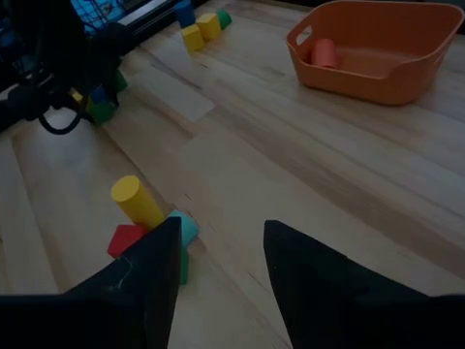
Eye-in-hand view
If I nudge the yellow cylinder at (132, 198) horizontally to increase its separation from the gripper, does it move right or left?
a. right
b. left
b. left
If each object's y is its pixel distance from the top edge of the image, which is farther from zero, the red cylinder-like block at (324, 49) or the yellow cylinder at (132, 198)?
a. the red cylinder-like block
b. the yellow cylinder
b. the yellow cylinder
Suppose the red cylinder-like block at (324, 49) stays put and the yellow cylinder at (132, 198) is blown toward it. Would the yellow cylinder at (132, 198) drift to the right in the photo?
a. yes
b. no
a. yes
